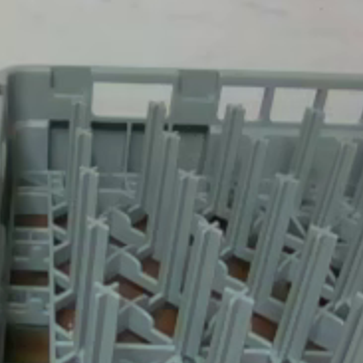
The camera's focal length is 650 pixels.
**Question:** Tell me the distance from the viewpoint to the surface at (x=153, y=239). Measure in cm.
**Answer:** 44.6

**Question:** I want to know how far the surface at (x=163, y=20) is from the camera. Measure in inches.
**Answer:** 22.9

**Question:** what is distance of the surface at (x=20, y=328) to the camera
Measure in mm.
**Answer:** 349

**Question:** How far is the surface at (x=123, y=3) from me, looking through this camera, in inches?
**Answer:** 22.5

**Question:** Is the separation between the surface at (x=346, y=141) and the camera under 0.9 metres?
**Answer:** yes

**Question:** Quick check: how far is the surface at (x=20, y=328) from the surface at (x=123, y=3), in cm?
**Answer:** 32.6

